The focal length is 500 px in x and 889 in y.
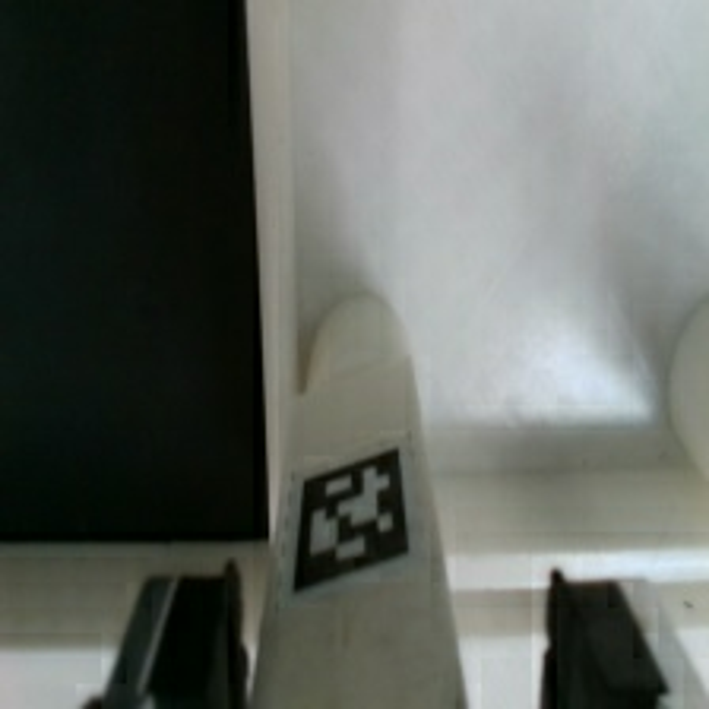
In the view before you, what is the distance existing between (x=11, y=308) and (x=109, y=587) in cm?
5.4

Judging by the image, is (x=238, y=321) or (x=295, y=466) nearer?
(x=295, y=466)

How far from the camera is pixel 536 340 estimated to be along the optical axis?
0.153 m

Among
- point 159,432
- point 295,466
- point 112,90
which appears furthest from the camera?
point 159,432

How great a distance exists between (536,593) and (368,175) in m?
0.083

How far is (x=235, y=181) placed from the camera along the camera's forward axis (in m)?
0.141

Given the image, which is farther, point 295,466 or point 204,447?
point 204,447

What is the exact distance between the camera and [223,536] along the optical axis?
0.165 m

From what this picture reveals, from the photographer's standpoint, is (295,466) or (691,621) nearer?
(295,466)

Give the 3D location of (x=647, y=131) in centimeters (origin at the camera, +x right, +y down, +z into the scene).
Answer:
(8.1, -3.5, 14.2)

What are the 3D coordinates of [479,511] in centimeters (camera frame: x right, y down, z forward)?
(3.6, 2.7, 15.0)

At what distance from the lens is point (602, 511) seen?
0.150 metres

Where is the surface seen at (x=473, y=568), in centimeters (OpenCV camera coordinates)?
(3.2, 3.4, 13.9)

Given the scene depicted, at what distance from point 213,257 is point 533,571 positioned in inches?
4.09

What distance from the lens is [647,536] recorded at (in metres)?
0.144

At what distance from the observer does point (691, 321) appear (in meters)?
0.153

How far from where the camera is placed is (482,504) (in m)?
0.152

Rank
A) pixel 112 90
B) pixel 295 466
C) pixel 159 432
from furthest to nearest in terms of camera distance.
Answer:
pixel 159 432 > pixel 112 90 > pixel 295 466

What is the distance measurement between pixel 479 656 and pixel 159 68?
0.128 metres

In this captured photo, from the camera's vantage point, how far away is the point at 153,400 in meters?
0.154

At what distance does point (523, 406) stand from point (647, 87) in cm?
6.1

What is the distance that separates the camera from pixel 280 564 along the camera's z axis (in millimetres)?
85

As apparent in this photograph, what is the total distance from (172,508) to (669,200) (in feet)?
0.528
